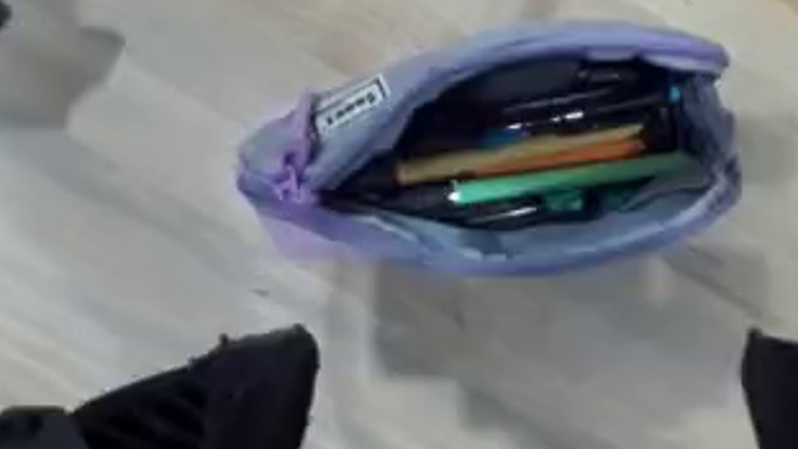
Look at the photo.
[request] Compute the depth of the green pen in camera coordinates.
1: 42cm
2: 28cm
[reply] 1: 42cm
[request] Any idea how wide the pouch is?
1: 6cm
2: 9cm
3: 4cm
4: 3cm
[reply] 2: 9cm
[request] If you measured straight from the bag near (534, 88) to the small white label near (365, 96) with a ruler, what would you get?
1: 3cm
2: 7cm
3: 5cm
[reply] 2: 7cm
[request] Exceeds 5cm in width: the bag?
1: No
2: Yes
[reply] 2: Yes
[request] Give an estimate of the overall length of the bag.
1: 21cm
2: 32cm
[reply] 1: 21cm
